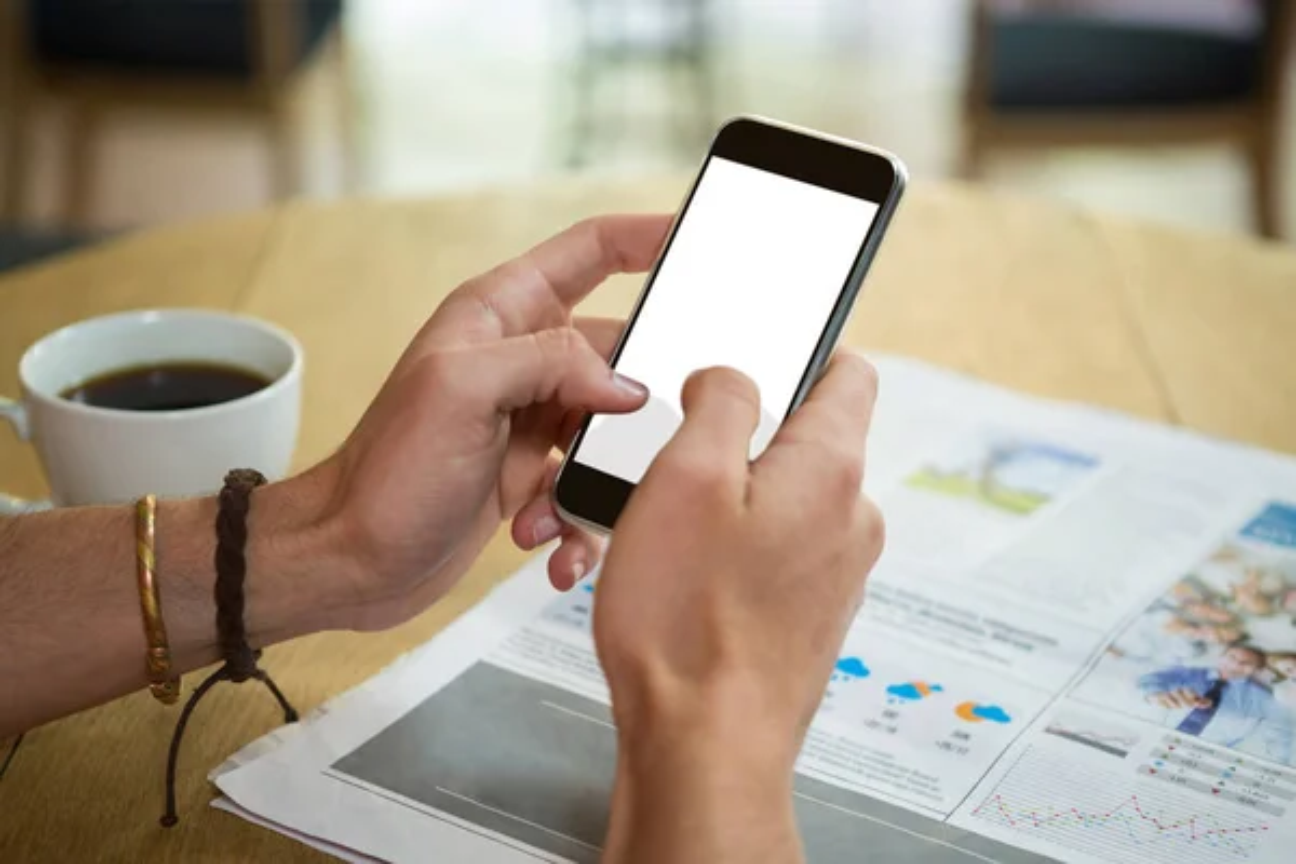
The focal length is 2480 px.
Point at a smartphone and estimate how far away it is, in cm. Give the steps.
Position in the image: (739, 294)
Edge pixels: (575, 523), (852, 143)
Apparent span = √((852 − 575)² + (523 − 143)²) = 470 px
True span ≈ 14.7 cm
Depth = focal length × true span / apparent span = 2480 × 14.7 / 470 = 77.6 cm
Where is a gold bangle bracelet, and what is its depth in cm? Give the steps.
Position in the image: (154, 605)
Edge pixels: (143, 497), (163, 703)
Apparent span = √((163 − 143)² + (703 − 497)²) = 207 px
True span ≈ 6.1 cm
Depth = focal length × true span / apparent span = 2480 × 6.1 / 207 = 73.1 cm
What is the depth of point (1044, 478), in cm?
89.2
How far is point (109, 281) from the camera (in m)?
1.043
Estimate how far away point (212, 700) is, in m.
0.760
